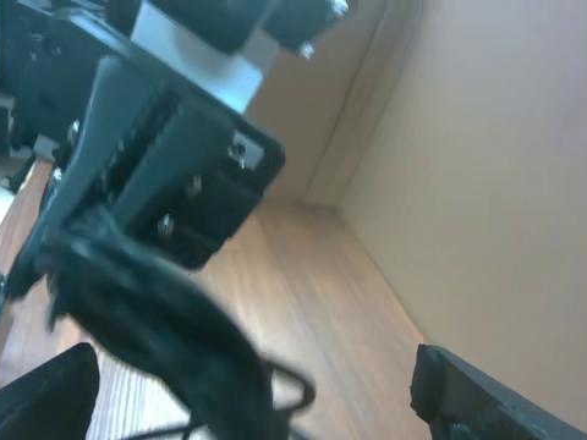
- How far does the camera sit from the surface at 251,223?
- ~37.4 inches
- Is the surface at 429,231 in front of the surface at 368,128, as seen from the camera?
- Yes
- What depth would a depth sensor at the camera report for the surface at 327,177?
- ~42.9 inches
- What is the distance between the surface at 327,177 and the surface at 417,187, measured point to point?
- ~10.8 inches
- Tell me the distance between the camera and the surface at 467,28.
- ~31.7 inches
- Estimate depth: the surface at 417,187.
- ~34.9 inches
